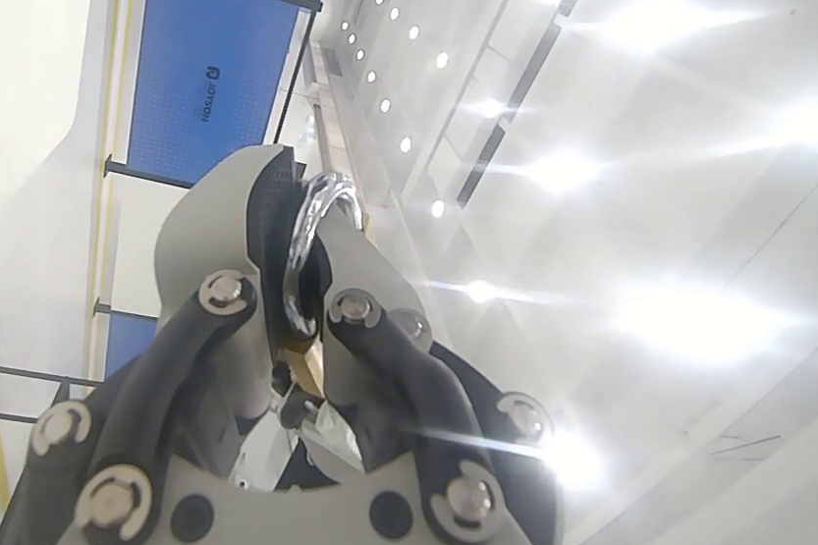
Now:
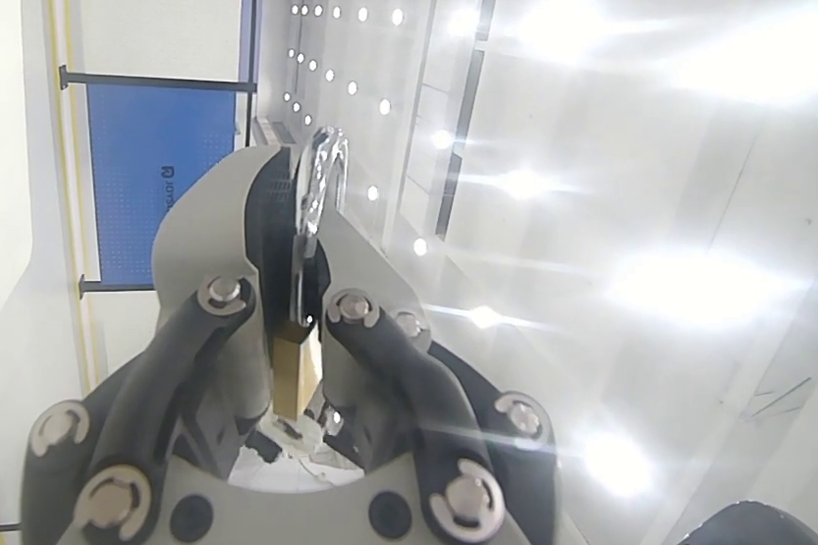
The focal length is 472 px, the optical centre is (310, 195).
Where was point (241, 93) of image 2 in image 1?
[304, 9]
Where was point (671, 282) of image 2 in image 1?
[678, 309]
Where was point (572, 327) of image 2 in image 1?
[564, 325]
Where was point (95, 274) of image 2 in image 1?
[122, 157]
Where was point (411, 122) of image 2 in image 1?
[465, 82]
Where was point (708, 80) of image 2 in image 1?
[787, 118]
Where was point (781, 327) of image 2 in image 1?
[772, 382]
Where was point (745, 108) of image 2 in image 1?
[815, 158]
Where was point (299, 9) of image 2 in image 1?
out of view
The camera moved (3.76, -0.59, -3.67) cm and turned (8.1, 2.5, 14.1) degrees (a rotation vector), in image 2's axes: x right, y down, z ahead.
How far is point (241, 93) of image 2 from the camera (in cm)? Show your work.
Same point in image 1: (304, 9)
Lens distortion: small
Corrected for the turn = (304, 9) rotated by (-8.1, -2.5, -14.1) degrees = (249, 91)
Disparity in x = 249 - 241 = 8 px, too small to triangulate
Depth ≈ 303.6 cm
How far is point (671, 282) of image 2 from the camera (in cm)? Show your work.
Same point in image 1: (678, 309)
Lens distortion: too large to triangulate
Depth ≈ 264.8 cm
